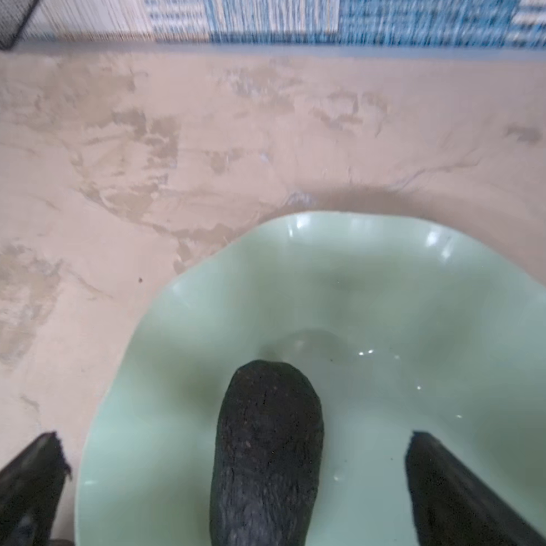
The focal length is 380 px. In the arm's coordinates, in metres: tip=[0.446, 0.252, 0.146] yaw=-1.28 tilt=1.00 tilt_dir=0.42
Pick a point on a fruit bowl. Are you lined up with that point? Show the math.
Fruit bowl: pixel (458, 321)
Spot straight below the gripper: (267, 466)
Gap right in the picture ≈ 0.095 m
Gap up in the picture ≈ 0.056 m
Picture right, in the arm's axes = (cos(yaw), sin(yaw)) = (cos(-1.28), sin(-1.28)) = (0.287, -0.958)
Picture up, in the arm's axes = (-sin(yaw), cos(yaw)) = (0.958, 0.287)
Move = gap right × picture right + gap up × picture up = 0.095 × (0.287, -0.958) + 0.056 × (0.958, 0.287) = (0.081, -0.075) m
Goal = tip + move = (0.446, 0.252) + (0.081, -0.075) = (0.527, 0.177) m
Distance to move = √(0.081² + (-0.075)²) = 0.110 m
Lined up (within 0.02 m)? 0.110 ≥ 0.02, so no
